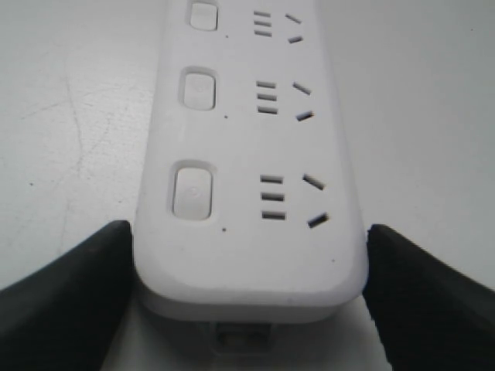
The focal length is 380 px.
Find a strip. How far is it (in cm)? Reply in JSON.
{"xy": [247, 263], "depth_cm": 9.1}
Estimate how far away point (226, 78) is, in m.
0.123
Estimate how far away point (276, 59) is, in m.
0.132
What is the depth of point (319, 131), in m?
0.118
